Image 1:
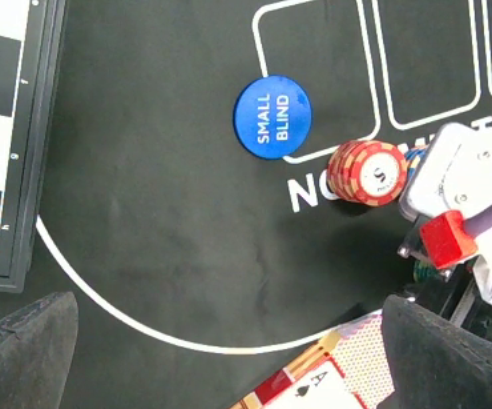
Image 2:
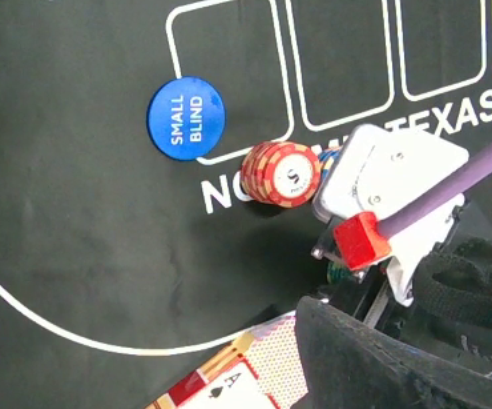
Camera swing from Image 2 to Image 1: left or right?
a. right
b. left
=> b
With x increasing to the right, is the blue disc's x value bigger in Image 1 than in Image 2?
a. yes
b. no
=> a
